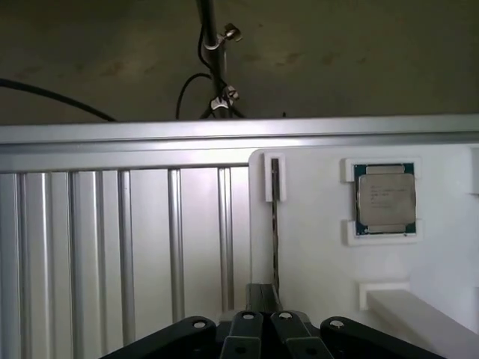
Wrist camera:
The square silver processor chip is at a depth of 8 inches.
